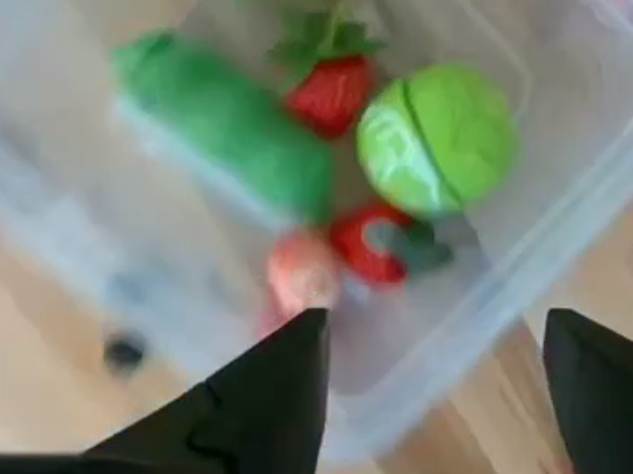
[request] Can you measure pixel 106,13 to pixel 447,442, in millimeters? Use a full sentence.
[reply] The Euclidean distance from pixel 106,13 to pixel 447,442 measures 220 millimeters.
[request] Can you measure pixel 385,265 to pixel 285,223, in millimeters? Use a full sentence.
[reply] The Euclidean distance from pixel 385,265 to pixel 285,223 measures 44 millimeters.
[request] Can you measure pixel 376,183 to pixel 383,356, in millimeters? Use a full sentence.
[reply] The Euclidean distance from pixel 376,183 to pixel 383,356 measures 85 millimeters.
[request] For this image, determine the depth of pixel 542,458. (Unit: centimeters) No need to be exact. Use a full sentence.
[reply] In camera coordinates, pixel 542,458 has a depth of 25 centimeters.
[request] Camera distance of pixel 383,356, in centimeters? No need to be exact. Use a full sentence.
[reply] The camera sees pixel 383,356 at a depth of 25 centimeters.
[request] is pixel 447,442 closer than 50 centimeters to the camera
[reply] Yes
